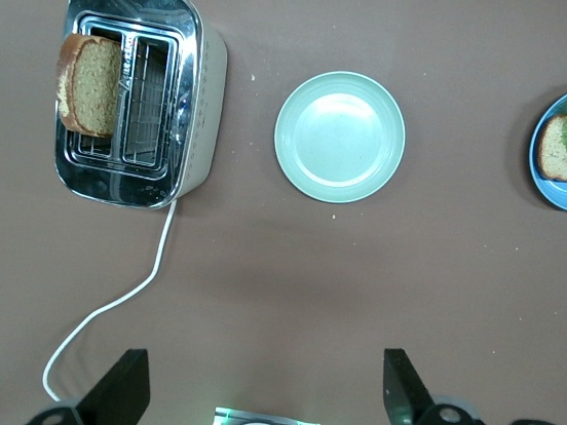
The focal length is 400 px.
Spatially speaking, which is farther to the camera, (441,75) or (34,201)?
(34,201)

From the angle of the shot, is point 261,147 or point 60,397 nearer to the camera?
point 261,147

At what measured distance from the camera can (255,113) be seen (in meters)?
0.618

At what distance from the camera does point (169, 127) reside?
1.469ft

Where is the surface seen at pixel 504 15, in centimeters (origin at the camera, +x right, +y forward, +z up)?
(33.0, 57.6, 29.4)

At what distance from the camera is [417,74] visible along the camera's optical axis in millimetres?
598

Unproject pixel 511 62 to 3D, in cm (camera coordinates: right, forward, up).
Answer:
(34.6, 59.0, 22.9)

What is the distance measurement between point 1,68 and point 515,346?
962 millimetres

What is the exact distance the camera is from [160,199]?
18.54 inches

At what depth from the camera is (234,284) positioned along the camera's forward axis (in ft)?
2.229

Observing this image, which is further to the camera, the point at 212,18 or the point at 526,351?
the point at 526,351

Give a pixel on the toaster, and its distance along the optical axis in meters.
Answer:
[203,89], 0.477 meters

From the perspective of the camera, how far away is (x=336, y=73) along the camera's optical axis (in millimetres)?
580

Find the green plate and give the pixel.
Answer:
[340,137]

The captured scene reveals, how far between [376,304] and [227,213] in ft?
0.973

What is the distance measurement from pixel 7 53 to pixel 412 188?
66.3 cm

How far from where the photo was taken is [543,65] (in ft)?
1.933

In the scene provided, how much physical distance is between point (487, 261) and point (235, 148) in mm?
457

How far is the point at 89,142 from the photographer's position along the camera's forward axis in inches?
18.02
